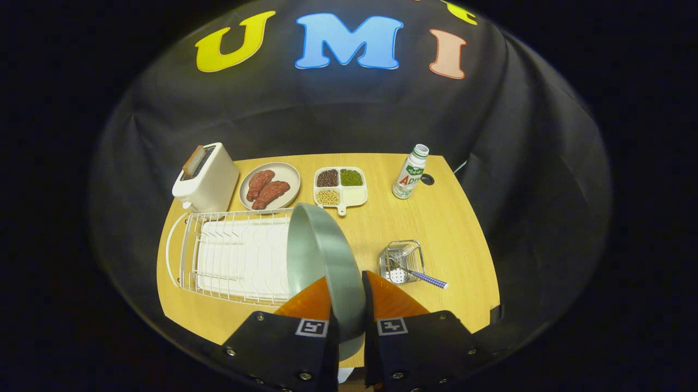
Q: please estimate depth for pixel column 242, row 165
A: Roughly 57.6 cm from the viewpoint.
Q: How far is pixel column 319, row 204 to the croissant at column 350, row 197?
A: I can't find the croissant in this picture.
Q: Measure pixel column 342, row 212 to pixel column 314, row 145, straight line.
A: I get 38.7 cm.
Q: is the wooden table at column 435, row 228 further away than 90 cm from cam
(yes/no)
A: no
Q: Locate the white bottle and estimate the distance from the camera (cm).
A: column 410, row 172, 43.9 cm
